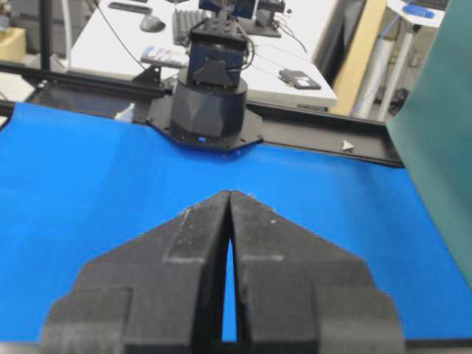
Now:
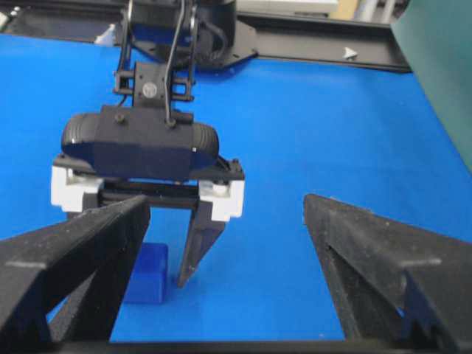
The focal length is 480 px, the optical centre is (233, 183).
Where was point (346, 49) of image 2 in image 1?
[344, 141]
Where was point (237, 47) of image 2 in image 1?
[244, 132]
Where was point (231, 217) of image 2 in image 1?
hidden
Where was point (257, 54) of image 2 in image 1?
[262, 140]
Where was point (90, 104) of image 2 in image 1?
[105, 173]
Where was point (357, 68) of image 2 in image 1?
[353, 159]
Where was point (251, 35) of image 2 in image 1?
[258, 123]
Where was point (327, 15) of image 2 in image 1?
[327, 109]
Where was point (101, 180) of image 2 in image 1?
hidden
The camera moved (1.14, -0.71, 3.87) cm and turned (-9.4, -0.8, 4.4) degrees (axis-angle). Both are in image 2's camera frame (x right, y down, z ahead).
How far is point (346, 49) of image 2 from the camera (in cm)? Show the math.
Same point in image 1: (344, 141)
Lens distortion: small
With the camera's turn undone = (344, 141) rotated by (9.4, 0.8, -4.4) degrees = (348, 50)
Disparity in x = 348 - 346 = 2 px, too small to triangulate
Depth by eye ≈ 80.5 cm
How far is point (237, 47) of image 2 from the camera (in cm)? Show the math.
Same point in image 1: (244, 132)
Lens distortion: small
With the camera's turn undone = (244, 132) rotated by (9.4, 0.8, -4.4) degrees = (244, 49)
Disparity in x = 244 - 237 = 7 px, too small to triangulate
Depth by eye ≈ 74.2 cm
